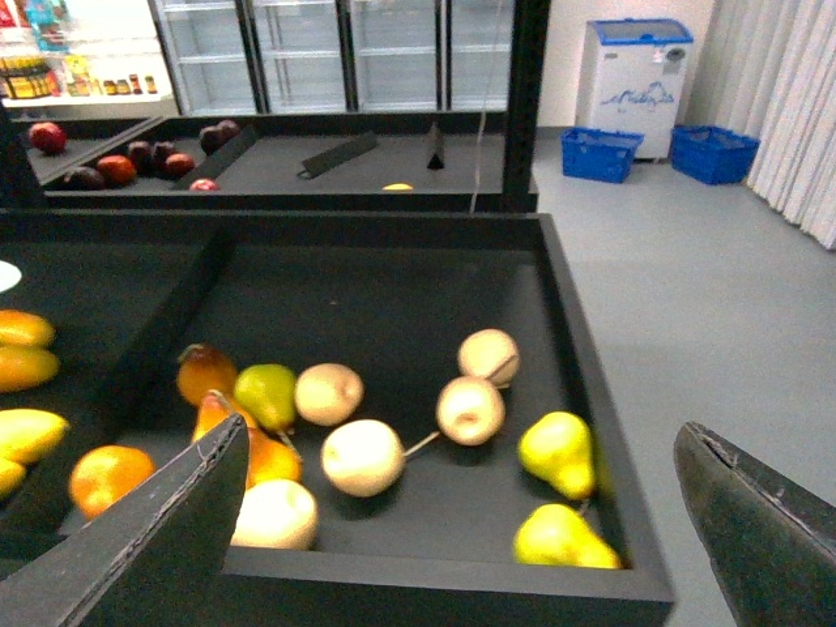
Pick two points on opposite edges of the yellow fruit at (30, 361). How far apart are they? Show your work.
Actual size: about 5.8 cm
Endpoints: (30, 346), (30, 387)
Size in pixels = 387 - 346 = 41 px
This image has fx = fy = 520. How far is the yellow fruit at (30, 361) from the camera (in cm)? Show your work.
Depth = focal length * actual size / size in pixels = 520 * 5.8 / 41 = 73.6 cm
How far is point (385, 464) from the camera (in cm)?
53.9
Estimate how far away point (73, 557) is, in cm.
6.5
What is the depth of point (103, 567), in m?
0.063
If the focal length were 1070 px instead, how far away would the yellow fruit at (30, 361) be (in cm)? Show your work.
Depth = focal length * actual size / size in pixels = 1070 * 5.8 / 41 = 151.4 cm
